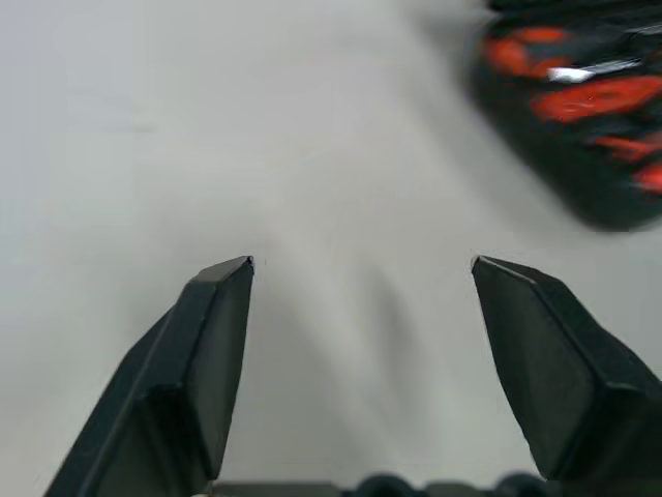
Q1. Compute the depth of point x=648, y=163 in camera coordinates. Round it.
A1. about 18 cm

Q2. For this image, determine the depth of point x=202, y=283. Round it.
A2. about 8 cm

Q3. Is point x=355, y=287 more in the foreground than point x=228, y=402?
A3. no

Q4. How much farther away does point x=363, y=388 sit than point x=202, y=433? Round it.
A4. about 7 cm

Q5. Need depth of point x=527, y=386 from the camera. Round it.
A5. about 8 cm

